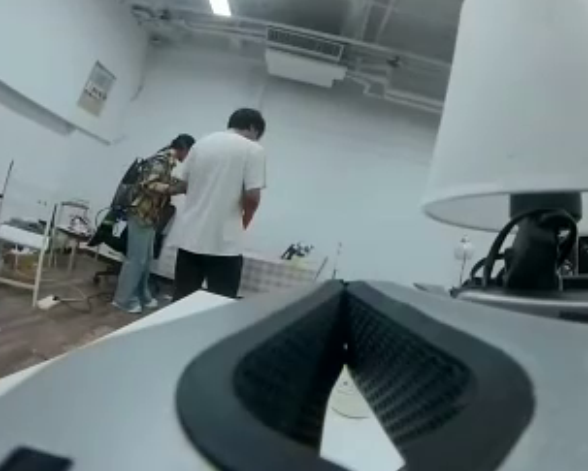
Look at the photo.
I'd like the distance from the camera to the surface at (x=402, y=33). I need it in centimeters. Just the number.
270.0

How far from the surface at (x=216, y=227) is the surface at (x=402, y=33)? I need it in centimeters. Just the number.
301.9

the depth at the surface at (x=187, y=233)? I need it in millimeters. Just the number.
1724

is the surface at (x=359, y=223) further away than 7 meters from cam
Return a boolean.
False

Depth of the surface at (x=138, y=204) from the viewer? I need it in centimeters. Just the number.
229.8

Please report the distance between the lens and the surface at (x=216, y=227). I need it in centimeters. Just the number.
166.7

